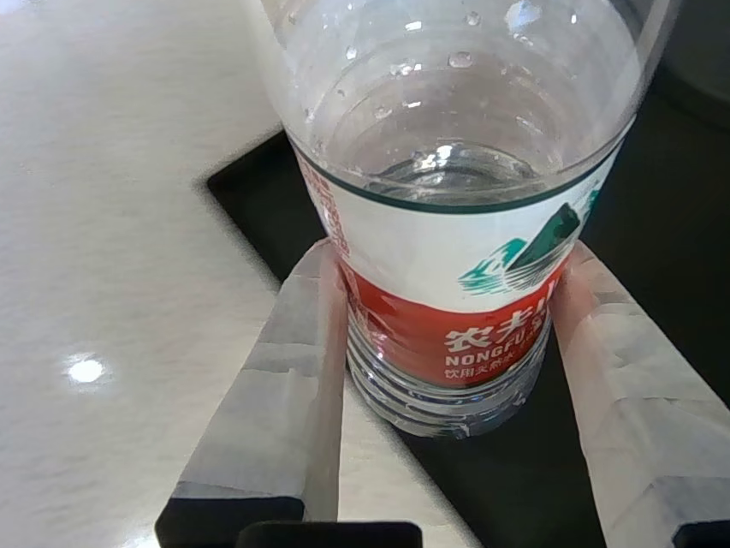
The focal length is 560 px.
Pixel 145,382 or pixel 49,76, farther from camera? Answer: pixel 49,76
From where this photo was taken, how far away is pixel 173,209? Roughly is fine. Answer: 35 centimetres
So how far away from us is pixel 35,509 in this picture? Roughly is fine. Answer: 26 centimetres
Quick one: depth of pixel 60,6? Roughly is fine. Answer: 52 centimetres
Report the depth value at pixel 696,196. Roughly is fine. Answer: 26 centimetres
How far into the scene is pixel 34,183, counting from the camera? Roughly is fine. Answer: 40 centimetres
